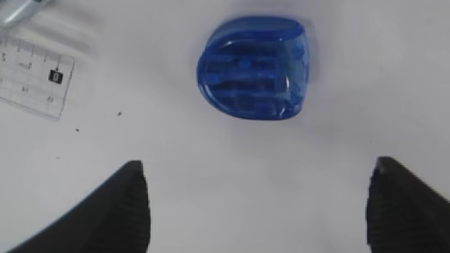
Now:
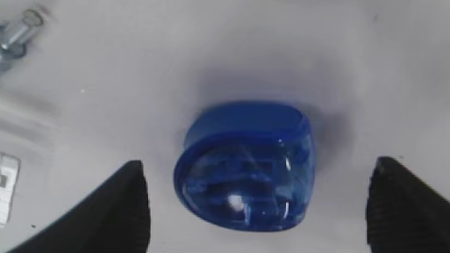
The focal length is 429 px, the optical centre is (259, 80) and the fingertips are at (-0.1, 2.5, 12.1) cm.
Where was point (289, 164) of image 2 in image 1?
[288, 62]
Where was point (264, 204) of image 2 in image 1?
[268, 95]
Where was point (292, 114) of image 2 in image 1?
[292, 22]
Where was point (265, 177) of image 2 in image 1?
[268, 72]
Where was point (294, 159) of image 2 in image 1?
[291, 56]
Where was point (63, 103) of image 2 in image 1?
[108, 17]
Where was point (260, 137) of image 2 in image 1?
[265, 36]
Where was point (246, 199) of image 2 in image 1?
[253, 91]
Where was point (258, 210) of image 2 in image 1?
[263, 100]
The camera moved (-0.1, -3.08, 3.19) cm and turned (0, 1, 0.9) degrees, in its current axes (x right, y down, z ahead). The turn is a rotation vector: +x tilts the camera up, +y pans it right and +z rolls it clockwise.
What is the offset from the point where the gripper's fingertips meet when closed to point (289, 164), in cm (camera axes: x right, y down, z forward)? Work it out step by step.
In image 1: (288, 62)
Lens distortion: small
Corrected for the turn = (288, 62) rotated by (0, -1, -0.9) degrees = (280, 62)
Parallax in y = 62 - 164 = -102 px
Pixels from centre = 62 - 80 = -18 px
Depth = (focal length × move down - pixels from centre × move ahead) / parallax = (429 × (-3.08) - (-18) × 3.19) / (-102) = (-1321.32 - (-57.42)) / (-102) = -1263.9 / (-102) = 12.4 cm
Right of the camera = (x - centre x) × depth / focal length = (289 - 259) × 12.4 / 429 = 0.9 cm
Down from the camera = (y - centre y) × depth / focal length = (164 - 80) × 12.4 / 429 = 2.4 cm
From the fingertips = (right, down, depth) - fingertips = (0.9, 2.4, 12.4) - (-0.1, 2.5, 12.1) = (1.0, -0.1, 0.3) cm
If I closed now, would that point be between the fingertips? yes
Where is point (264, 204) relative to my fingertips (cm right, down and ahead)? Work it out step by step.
In image 1: (268, 95)
Lens distortion: small
Corrected for the turn = (268, 95) rotated by (0, -1, -0.9) degrees = (261, 95)
Parallax in y = 95 - 204 = -109 px
Pixels from centre = 95 - 80 = 15 px
Depth = (focal length × move down - pixels from centre × move ahead) / parallax = (429 × (-3.08) - 15 × 3.19) / (-109) = (-1321.32 - 47.85) / (-109) = -1369.17 / (-109) = 12.6 cm
Right of the camera = (x - centre x) × depth / focal length = (264 - 259) × 12.6 / 429 = 0.1 cm
Down from the camera = (y - centre y) × depth / focal length = (204 - 80) × 12.6 / 429 = 3.6 cm
From the fingertips = (right, down, depth) - fingertips = (0.1, 3.6, 12.6) - (-0.1, 2.5, 12.1) = (0.2, 1.1, 0.5) cm
If I closed now, would that point be between the fingertips? maybe
